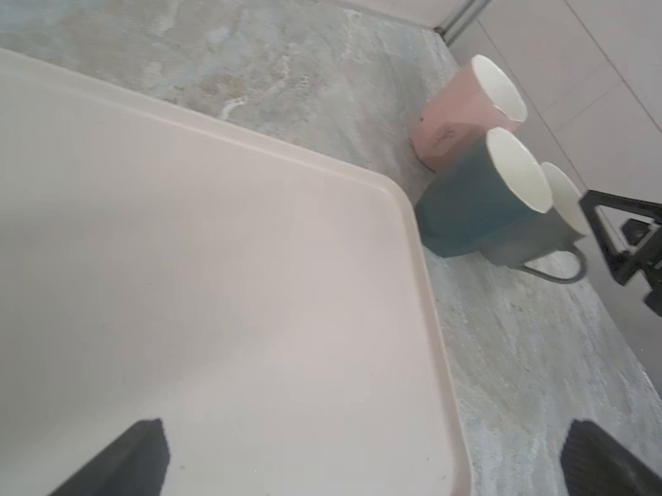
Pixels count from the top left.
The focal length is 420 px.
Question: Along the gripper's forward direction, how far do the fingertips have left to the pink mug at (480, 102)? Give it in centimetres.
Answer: approx. 35.1 centimetres

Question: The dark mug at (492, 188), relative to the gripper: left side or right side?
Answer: right

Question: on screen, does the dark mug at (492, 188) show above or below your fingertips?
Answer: above

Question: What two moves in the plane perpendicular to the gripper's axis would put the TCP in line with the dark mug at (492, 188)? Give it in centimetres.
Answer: right 11.1 centimetres and down 6.4 centimetres

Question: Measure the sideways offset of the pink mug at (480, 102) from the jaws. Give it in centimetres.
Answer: right 11.9 centimetres

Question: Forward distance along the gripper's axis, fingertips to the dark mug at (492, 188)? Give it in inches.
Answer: approx. 10.1 inches

